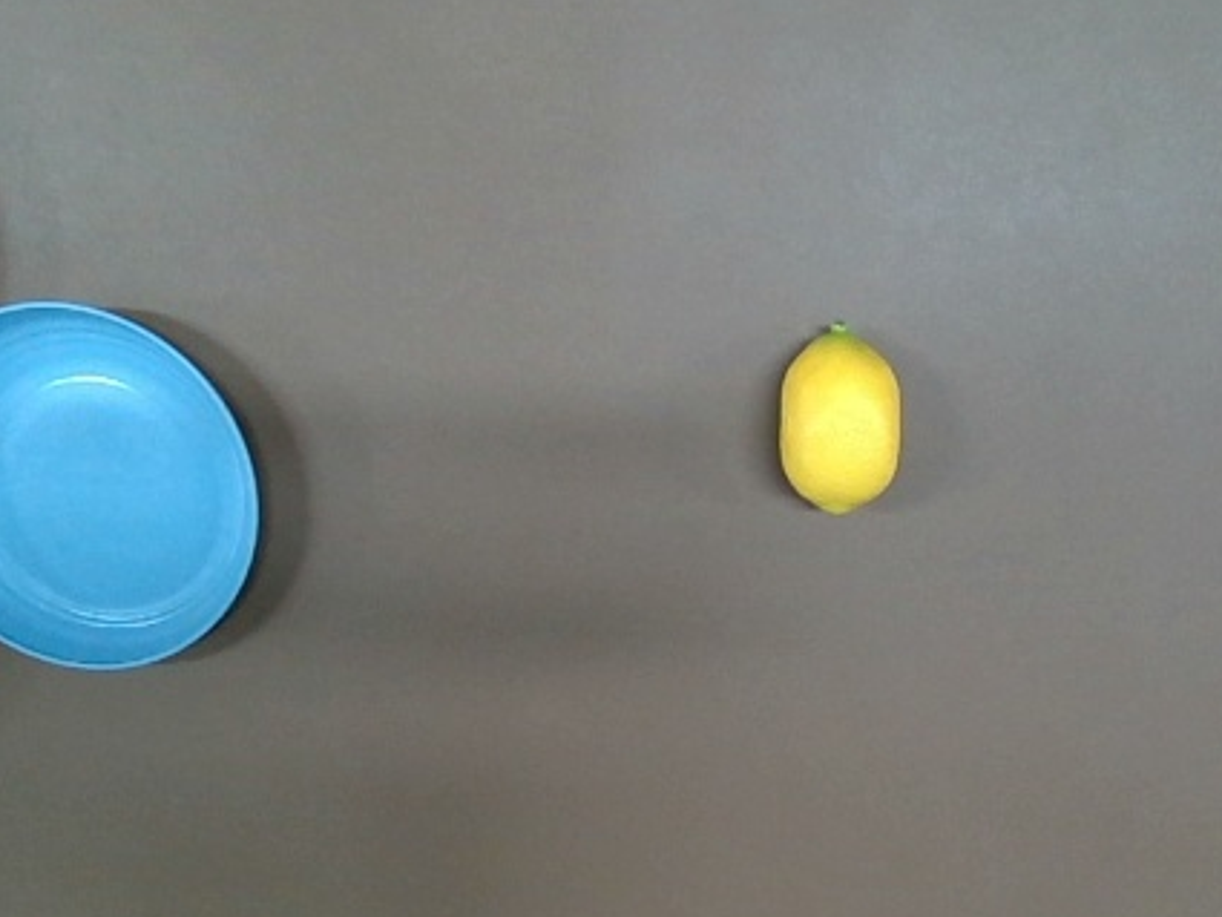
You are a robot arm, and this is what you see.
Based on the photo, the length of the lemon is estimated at 9 cm.
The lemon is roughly 6 cm across.
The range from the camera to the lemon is 52 cm.
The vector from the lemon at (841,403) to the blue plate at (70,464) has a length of 42 cm.
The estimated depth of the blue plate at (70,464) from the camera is 60 cm.
